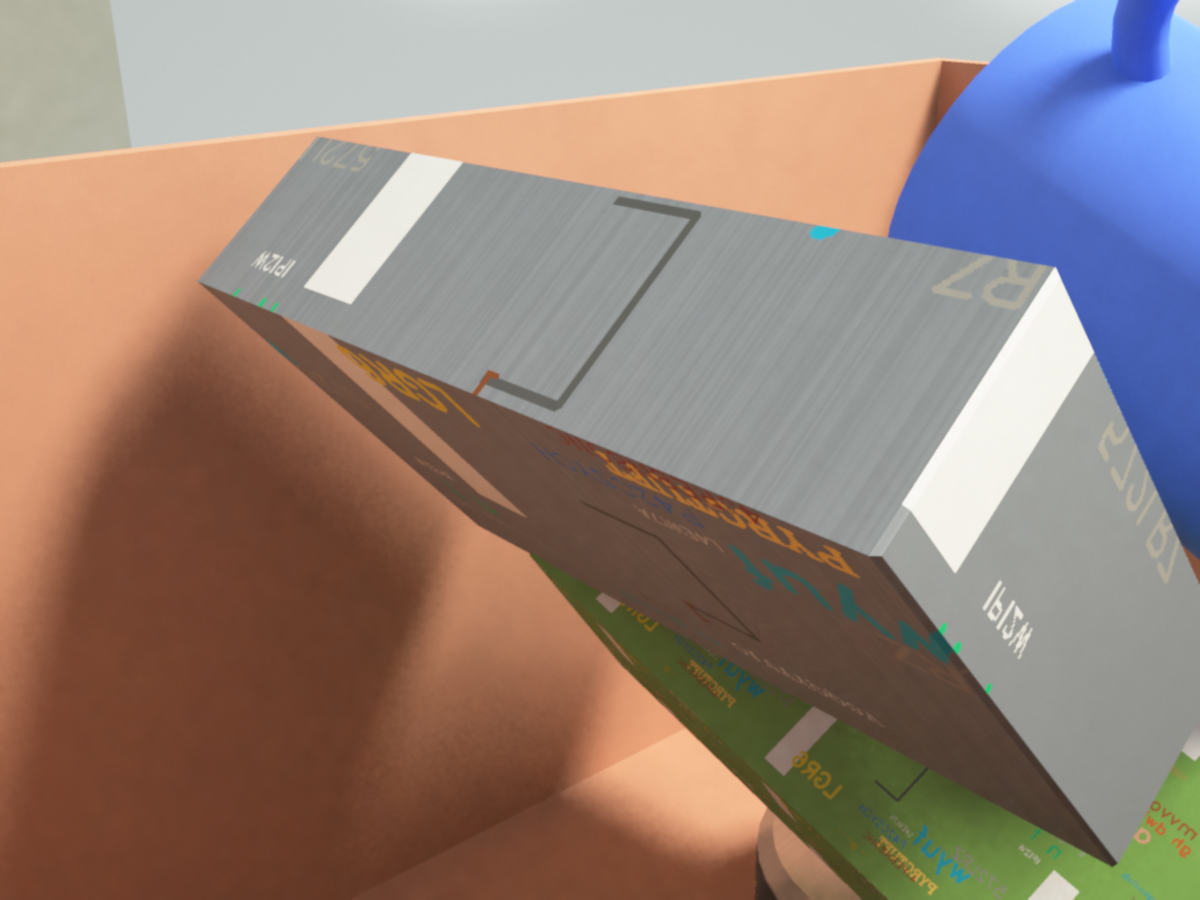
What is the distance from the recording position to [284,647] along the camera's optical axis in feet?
1.090

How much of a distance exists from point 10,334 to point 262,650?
0.341ft

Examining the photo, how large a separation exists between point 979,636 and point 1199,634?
0.063m

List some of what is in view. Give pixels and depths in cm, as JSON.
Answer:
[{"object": "box", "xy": [767, 452], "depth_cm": 15.1}]

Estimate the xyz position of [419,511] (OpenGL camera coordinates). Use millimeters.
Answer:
(-49, -17, -347)

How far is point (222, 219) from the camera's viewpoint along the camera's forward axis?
288 millimetres

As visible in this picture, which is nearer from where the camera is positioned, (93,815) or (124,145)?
(93,815)

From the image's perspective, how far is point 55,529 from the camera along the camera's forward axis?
0.284m

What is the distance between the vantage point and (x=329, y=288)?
0.754 ft

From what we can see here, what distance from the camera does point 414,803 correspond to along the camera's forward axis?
14.85 inches

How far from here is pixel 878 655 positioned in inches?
6.79

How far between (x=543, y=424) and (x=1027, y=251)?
0.366 feet

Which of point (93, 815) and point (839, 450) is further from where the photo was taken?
point (93, 815)

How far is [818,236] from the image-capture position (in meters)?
0.167

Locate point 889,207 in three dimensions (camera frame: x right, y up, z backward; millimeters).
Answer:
(99, 83, -438)

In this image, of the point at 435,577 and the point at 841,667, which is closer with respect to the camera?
the point at 841,667

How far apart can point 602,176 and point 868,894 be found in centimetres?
19.7

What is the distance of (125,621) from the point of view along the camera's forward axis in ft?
0.989
